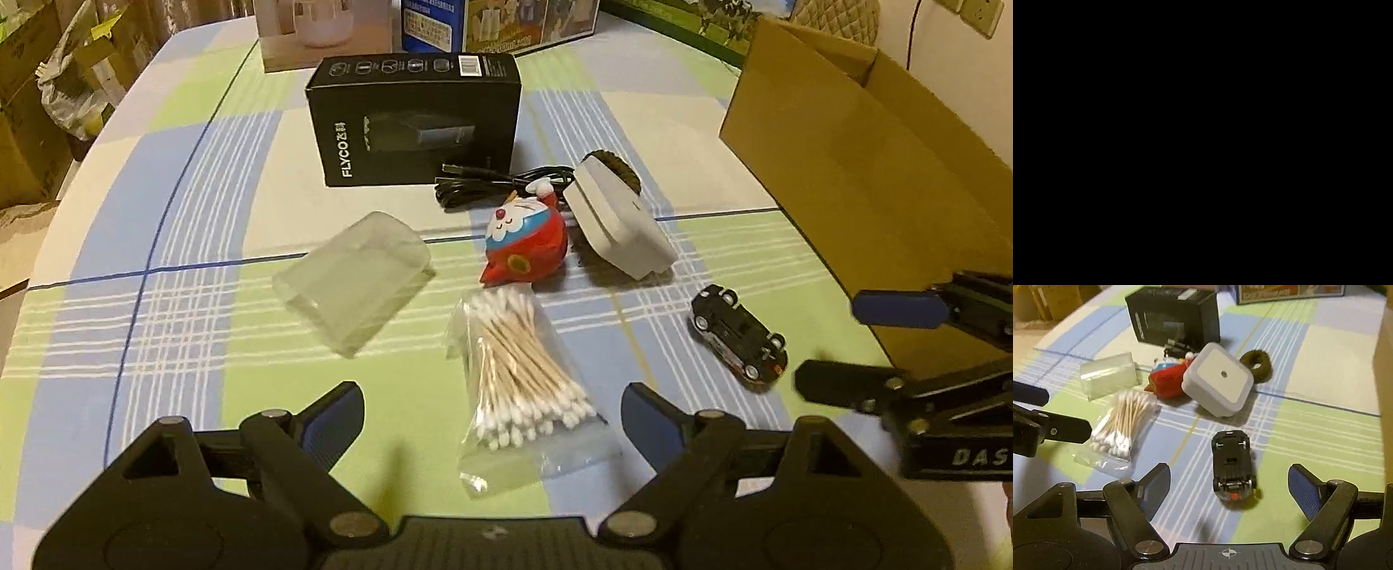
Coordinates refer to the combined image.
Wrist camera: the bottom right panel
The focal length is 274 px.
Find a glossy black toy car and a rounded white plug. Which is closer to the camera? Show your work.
Glossy black toy car: at (1232, 465), depth: about 21.2 cm
Rounded white plug: at (1219, 385), depth: about 25.8 cm
Depths: 21.2 < 25.8
Closer to the camera: glossy black toy car
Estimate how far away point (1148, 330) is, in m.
0.371
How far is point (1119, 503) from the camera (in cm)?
7.8
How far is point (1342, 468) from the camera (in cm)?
22.3
